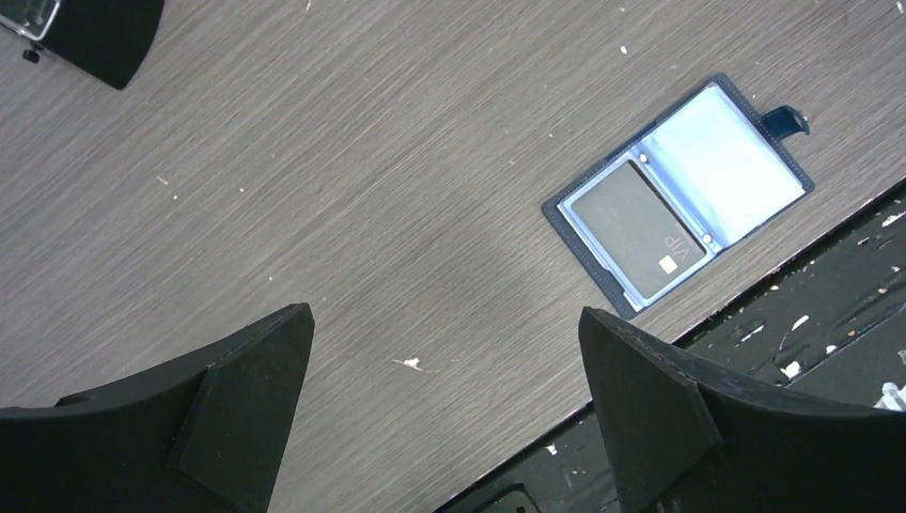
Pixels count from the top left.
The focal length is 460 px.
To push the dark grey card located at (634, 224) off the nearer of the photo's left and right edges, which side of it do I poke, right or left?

Left

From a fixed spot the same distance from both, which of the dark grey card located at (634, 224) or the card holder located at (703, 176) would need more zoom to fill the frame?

The dark grey card

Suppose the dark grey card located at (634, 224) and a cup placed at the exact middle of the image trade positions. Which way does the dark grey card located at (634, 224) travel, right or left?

Left

